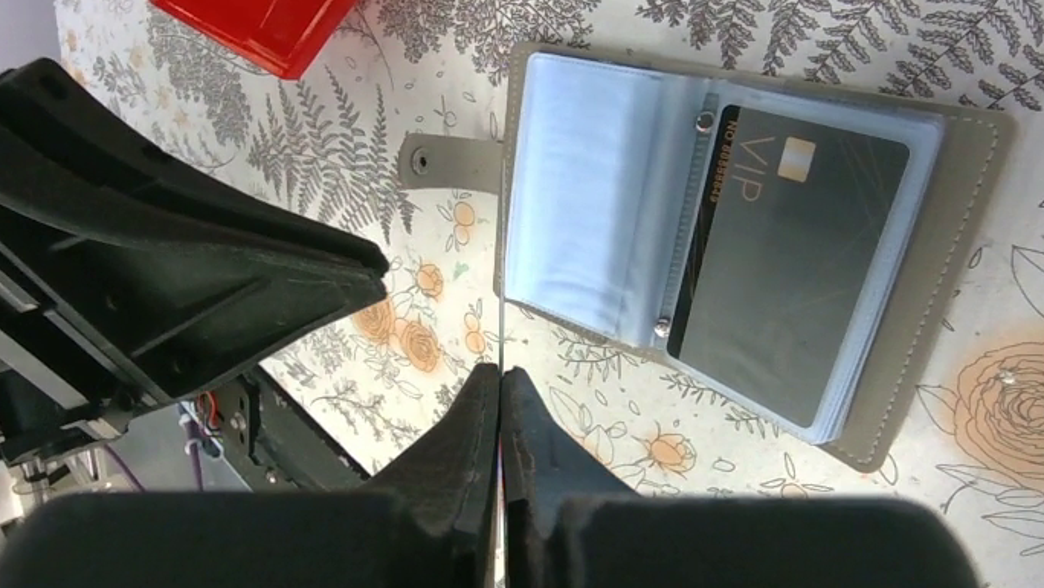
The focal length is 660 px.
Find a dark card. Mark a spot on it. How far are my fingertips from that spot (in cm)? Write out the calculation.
Where the fingertips would meet: at (501, 379), depth ~ 14.9 cm
Dark card: at (802, 182), depth ~ 18.2 cm
Ahead = object depth - fingertip depth = 18.2 - 14.9 = 3.3 cm
Right of the fingertips ~ 8.3 cm
Down from the fingertips ~ -5.0 cm
Distance = sqrt(ahead**2 + right**2 + down**2) = sqrt(3.3**2 + 8.3**2 + (-5.0)**2) = 10.2 cm
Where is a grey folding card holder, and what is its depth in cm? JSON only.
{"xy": [443, 161], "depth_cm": 25.9}
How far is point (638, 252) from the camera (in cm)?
22.8
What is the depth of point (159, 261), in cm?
19.5
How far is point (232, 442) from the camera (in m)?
0.534
